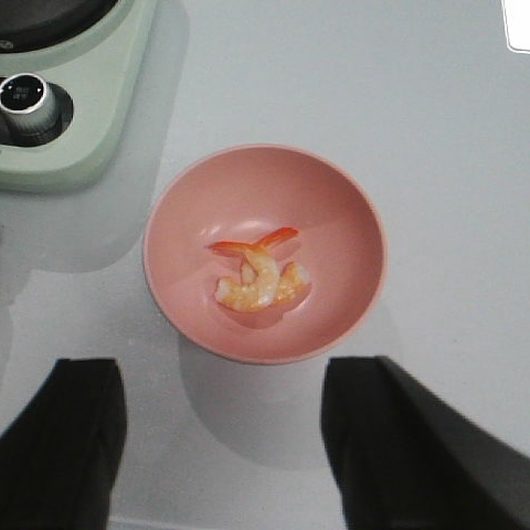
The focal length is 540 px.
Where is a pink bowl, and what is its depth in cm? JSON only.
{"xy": [244, 192], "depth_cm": 35.0}
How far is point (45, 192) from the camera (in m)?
0.36
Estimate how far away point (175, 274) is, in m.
0.33
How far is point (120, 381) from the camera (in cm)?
11.4
